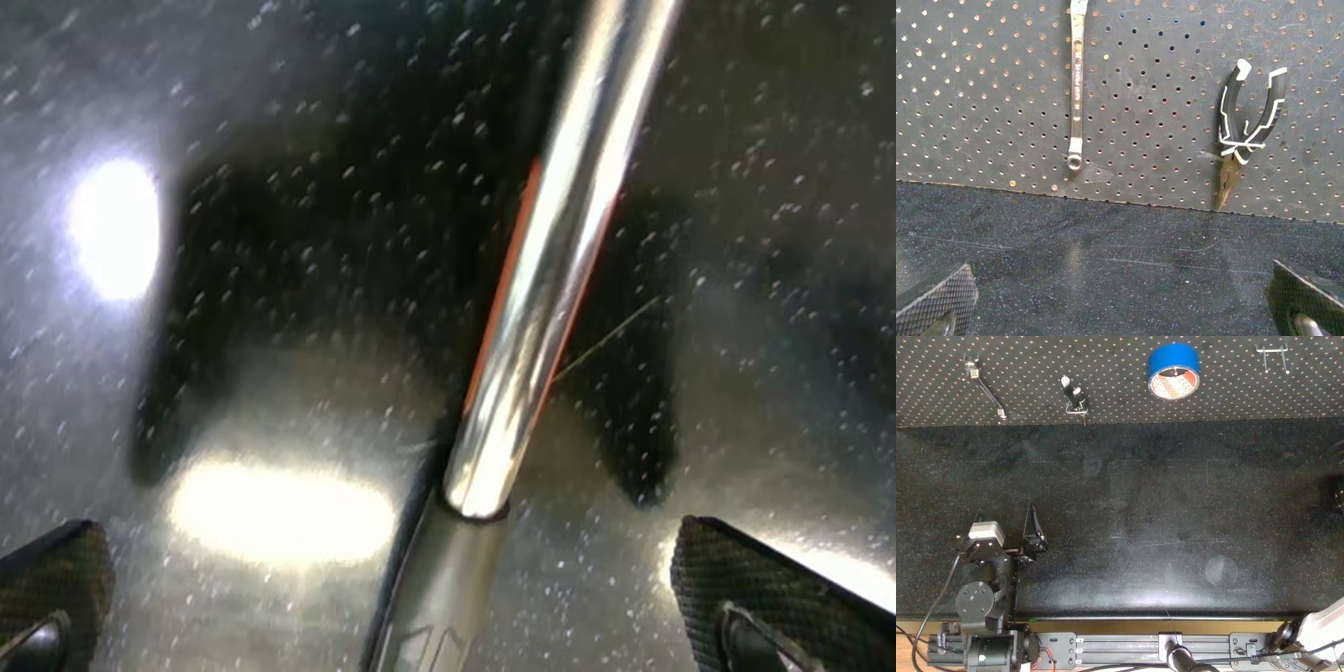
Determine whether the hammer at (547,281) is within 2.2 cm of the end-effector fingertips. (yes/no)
no

